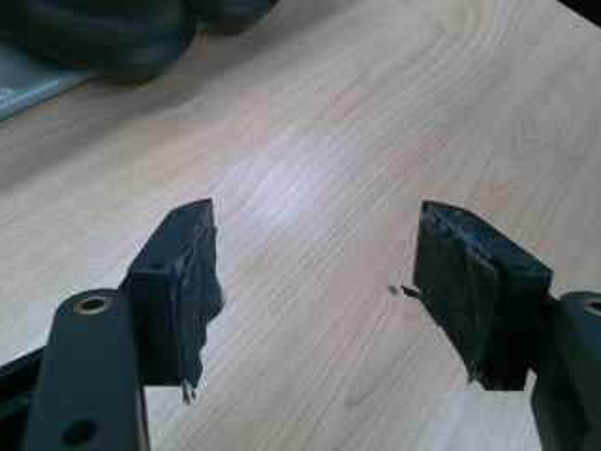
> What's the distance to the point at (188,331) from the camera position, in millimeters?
77 millimeters.
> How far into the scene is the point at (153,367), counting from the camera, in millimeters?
74 millimeters.
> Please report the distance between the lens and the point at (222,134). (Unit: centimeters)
25 centimeters.
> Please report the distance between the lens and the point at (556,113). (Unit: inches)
15 inches.
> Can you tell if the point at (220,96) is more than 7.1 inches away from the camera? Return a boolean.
True
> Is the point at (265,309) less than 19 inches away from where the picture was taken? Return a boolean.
True
